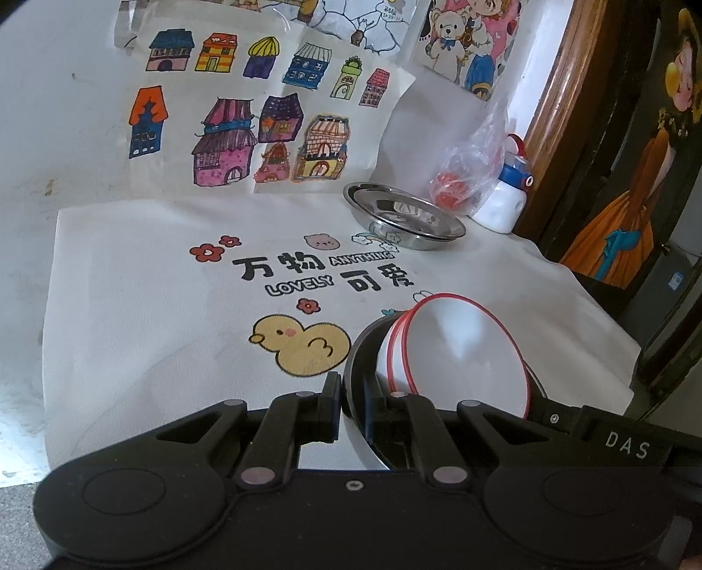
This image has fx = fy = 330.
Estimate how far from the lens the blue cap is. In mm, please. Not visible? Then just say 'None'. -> 527 mm.
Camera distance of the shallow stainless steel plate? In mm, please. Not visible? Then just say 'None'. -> 462 mm.
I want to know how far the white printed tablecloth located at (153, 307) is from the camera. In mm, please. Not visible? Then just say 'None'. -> 204 mm.
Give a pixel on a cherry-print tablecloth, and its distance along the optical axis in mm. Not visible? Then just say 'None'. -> None
